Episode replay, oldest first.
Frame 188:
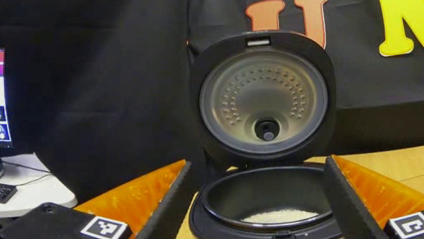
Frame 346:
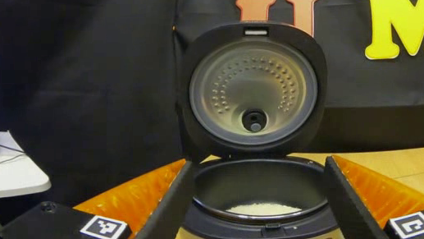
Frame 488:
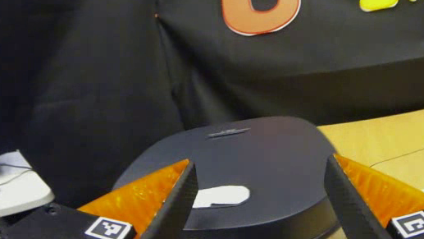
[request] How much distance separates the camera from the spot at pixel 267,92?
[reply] 77.6 cm
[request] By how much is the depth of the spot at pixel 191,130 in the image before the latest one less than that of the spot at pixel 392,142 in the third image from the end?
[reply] 26.5 cm
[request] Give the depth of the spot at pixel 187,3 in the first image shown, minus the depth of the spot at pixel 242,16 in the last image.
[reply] 24.9 cm
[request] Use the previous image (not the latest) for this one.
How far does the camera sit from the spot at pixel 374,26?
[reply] 61.4 cm
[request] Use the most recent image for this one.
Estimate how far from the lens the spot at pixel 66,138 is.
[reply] 80.5 cm
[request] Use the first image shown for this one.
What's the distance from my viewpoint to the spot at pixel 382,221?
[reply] 8.0 cm
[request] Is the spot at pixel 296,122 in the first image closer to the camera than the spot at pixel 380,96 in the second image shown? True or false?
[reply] true
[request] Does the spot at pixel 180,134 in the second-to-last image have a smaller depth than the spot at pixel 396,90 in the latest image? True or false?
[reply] false
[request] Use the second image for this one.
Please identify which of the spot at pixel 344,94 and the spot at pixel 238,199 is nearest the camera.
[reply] the spot at pixel 238,199
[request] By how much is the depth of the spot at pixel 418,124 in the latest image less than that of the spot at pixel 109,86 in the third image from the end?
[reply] 38.6 cm
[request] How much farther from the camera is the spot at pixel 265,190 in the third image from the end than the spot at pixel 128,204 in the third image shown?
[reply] 30.8 cm
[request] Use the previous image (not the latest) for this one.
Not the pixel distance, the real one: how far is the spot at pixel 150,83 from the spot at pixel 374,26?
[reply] 82.1 cm
